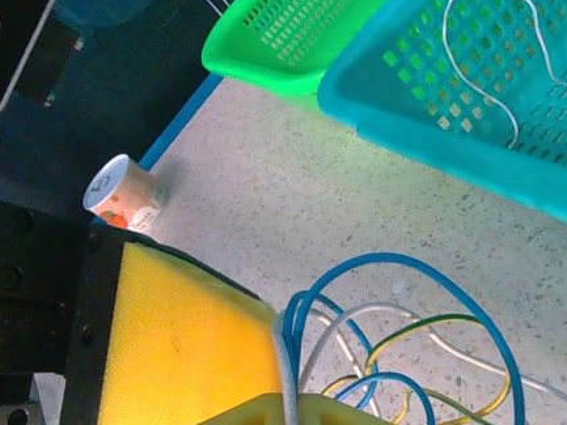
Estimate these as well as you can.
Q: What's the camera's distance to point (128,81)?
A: Roughly 71.5cm
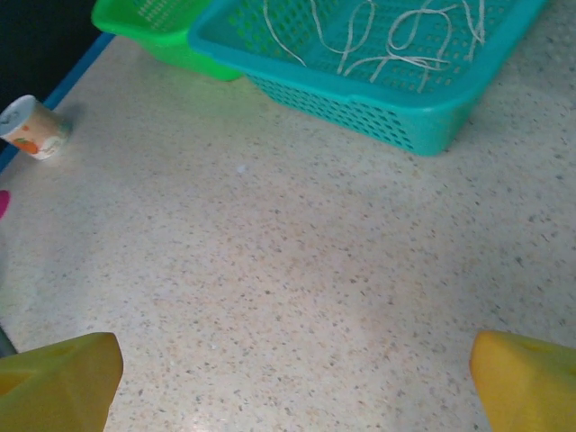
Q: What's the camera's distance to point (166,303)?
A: Roughly 32.5cm
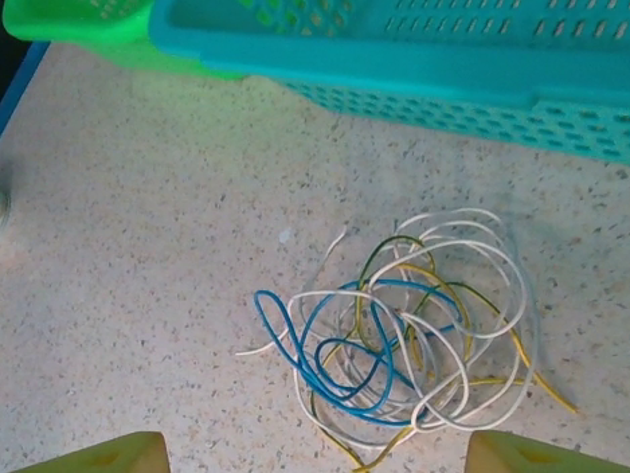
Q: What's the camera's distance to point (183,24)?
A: Roughly 25.2cm
